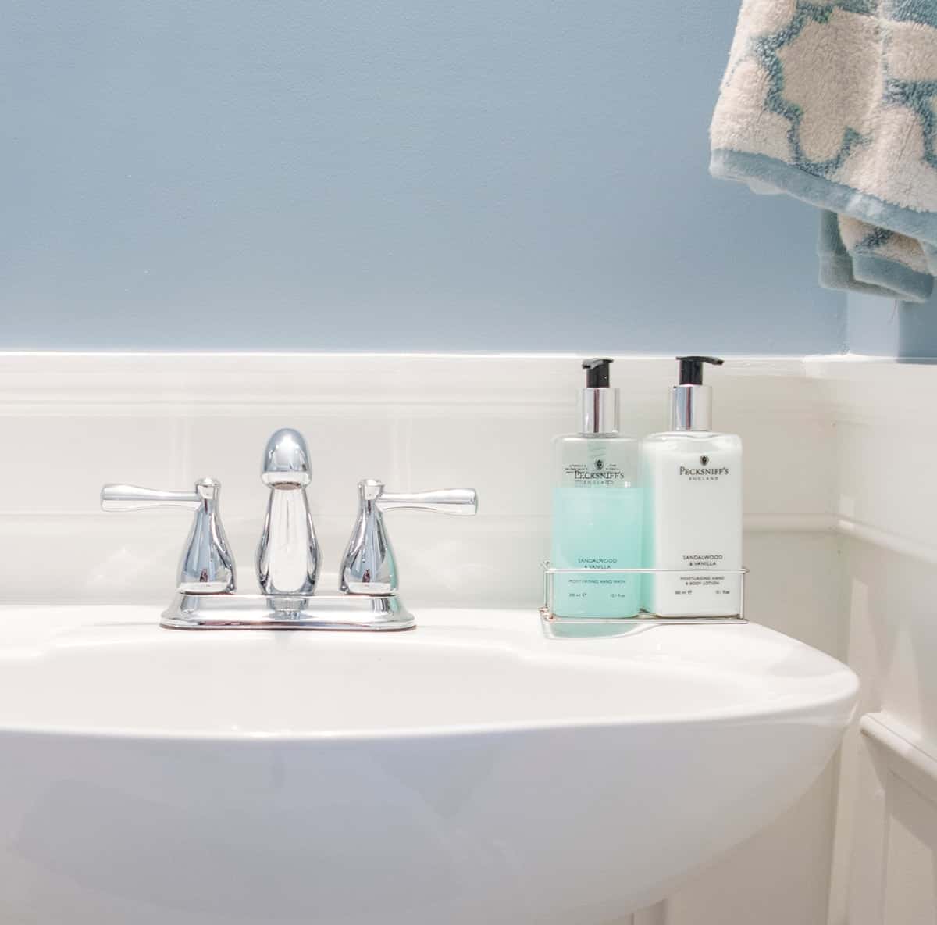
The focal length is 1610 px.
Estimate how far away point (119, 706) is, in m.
1.02
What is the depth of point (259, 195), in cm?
114.9
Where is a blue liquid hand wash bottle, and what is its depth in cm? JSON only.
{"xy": [596, 506], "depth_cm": 105.5}
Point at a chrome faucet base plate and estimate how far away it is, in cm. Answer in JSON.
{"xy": [286, 612], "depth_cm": 105.5}
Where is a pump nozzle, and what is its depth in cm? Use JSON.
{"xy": [598, 399], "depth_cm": 105.7}
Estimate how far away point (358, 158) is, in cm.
114.9
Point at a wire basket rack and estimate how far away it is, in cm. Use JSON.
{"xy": [645, 616], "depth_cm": 106.5}
